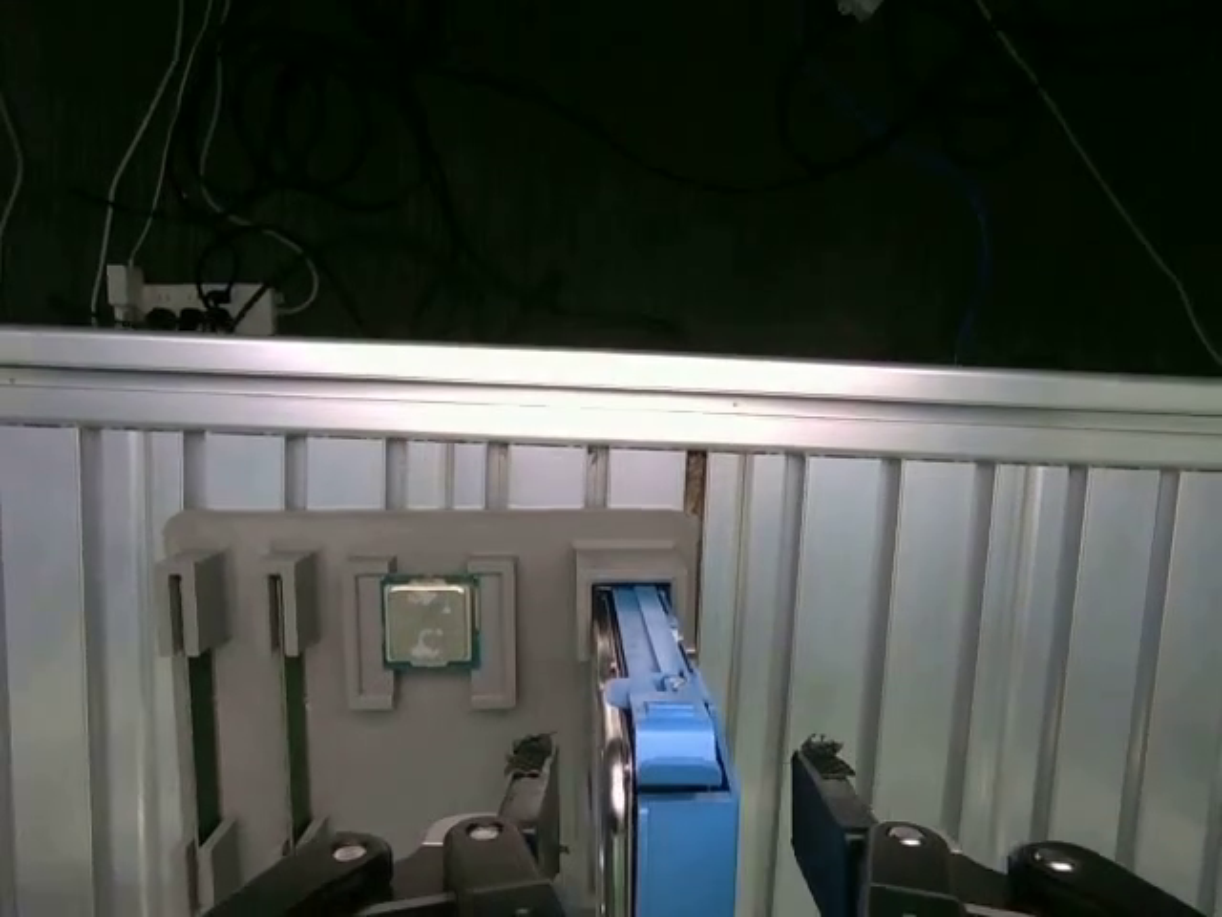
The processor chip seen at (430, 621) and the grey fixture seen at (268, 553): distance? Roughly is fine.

0.07 m

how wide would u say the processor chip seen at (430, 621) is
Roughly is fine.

0.03 m

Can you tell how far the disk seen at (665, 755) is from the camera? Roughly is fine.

0.15 m

